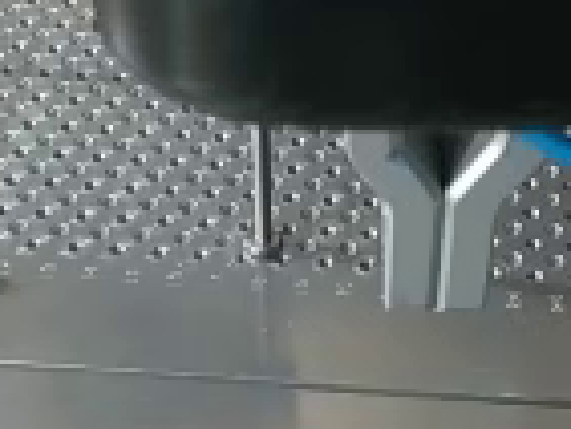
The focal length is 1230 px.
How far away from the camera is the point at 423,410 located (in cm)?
53.3

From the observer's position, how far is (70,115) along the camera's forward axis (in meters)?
0.657

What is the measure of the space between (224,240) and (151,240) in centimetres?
3.5

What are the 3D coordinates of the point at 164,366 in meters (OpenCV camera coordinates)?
(-0.054, 0.068, 0.549)

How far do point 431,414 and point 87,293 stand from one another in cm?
16.9

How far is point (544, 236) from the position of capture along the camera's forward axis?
0.599 metres

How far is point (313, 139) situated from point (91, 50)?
0.465ft

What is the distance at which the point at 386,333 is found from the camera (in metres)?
0.560

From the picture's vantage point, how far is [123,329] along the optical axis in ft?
1.848

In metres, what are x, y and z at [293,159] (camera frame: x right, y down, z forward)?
(0.004, -0.028, 0.634)

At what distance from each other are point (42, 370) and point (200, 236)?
10.2 cm

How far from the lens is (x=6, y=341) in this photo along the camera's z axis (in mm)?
559

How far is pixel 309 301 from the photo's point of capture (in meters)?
0.574

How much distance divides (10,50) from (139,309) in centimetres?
20.0

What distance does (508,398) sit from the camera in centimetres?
53.7

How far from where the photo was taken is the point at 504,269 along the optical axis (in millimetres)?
585

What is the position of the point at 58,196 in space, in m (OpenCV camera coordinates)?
(-0.113, -0.009, 0.618)
